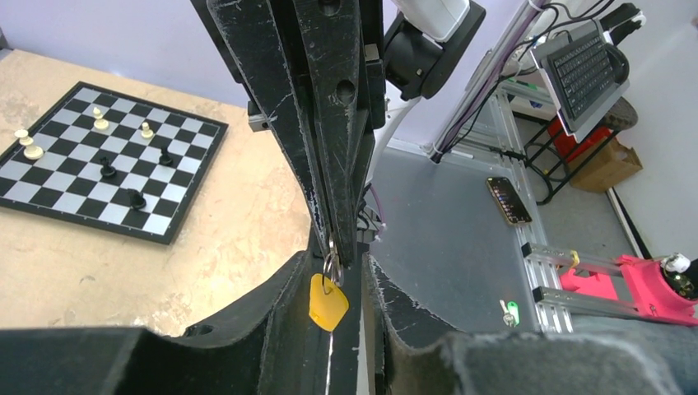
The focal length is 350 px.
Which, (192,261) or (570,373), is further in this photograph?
(192,261)

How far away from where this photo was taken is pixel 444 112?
868 millimetres

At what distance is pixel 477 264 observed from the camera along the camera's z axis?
2.578ft

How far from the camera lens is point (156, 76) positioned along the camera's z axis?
83.9 cm

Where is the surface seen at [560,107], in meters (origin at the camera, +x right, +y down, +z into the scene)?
(0.369, -0.167, 0.630)

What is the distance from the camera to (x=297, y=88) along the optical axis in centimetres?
14.3

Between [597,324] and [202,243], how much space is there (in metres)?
0.855

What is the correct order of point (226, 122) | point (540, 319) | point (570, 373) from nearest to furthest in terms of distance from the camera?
point (570, 373) < point (540, 319) < point (226, 122)

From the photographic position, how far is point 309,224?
0.727m

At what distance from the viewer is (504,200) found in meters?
0.917

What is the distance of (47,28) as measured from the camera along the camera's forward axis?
76.4 centimetres

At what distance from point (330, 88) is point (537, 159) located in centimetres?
268.0

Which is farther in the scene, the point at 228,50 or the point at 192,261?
the point at 192,261

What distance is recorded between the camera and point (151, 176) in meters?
0.662

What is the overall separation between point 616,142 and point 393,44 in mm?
2559

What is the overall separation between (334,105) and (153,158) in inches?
26.31

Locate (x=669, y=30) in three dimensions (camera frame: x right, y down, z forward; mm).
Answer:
(1999, -1081, 2224)

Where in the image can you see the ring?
(328, 265)
